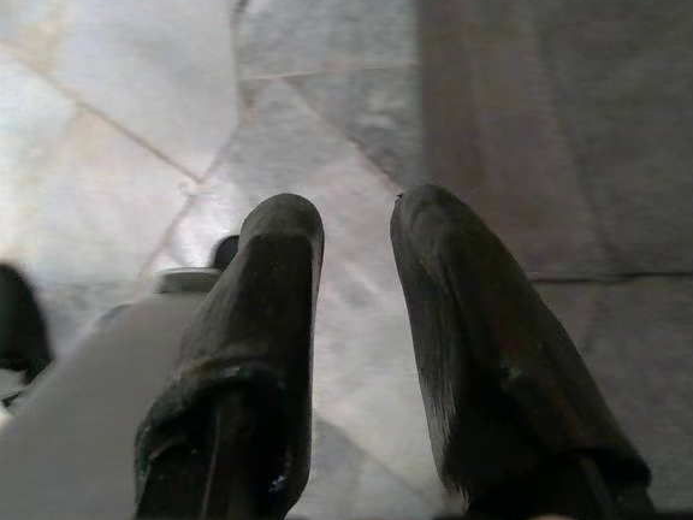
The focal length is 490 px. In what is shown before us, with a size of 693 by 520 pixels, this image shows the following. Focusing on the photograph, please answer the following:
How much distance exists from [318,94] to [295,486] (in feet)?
2.01

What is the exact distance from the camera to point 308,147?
0.64 m

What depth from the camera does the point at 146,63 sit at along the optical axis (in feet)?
2.00

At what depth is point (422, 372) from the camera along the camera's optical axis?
0.275 ft

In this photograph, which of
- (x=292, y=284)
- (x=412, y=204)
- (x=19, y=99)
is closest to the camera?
(x=292, y=284)

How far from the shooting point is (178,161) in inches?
24.64

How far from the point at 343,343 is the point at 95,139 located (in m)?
0.42

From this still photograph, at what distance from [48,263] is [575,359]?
0.69 m

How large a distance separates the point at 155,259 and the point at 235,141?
185mm

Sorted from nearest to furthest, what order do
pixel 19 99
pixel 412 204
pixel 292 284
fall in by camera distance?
1. pixel 292 284
2. pixel 412 204
3. pixel 19 99

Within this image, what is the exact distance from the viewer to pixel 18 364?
0.62 m

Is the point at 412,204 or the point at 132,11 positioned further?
the point at 132,11

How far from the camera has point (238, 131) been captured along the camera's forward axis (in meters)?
0.63

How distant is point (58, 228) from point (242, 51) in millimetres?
326

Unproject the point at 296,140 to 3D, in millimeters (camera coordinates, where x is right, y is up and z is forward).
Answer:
(-67, 156, 637)

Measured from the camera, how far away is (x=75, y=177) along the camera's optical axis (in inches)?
24.20

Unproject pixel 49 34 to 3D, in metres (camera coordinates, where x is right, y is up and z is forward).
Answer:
(-0.367, 0.279, 0.598)

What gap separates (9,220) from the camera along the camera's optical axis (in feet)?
2.01

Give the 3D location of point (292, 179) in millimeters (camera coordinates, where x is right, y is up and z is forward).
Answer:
(-72, 105, 641)

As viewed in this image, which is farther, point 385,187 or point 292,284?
point 385,187

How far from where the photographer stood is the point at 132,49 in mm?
609

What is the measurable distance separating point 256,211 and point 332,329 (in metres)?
0.59
